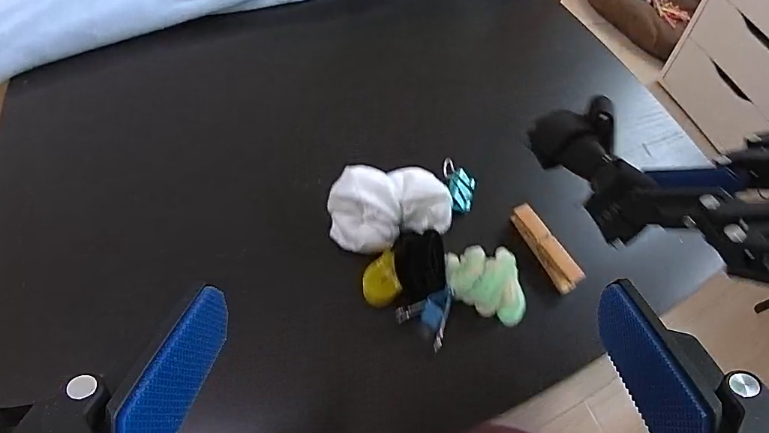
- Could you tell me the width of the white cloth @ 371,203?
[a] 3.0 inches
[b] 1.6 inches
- [b] 1.6 inches
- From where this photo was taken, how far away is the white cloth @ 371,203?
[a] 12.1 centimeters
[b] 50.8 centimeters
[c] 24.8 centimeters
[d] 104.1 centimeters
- [c] 24.8 centimeters
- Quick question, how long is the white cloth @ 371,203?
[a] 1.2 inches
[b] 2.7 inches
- [b] 2.7 inches
